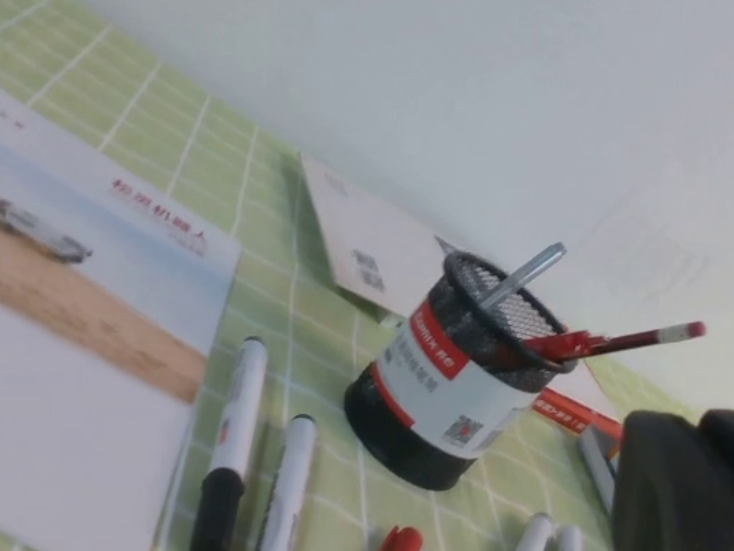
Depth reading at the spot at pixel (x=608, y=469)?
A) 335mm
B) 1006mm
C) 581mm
C
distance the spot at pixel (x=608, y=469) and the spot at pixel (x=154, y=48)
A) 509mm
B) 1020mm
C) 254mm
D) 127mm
A
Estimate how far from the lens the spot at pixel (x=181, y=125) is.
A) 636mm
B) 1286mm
A
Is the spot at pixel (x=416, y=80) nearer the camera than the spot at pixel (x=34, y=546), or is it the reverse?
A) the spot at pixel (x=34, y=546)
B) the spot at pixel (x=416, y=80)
A
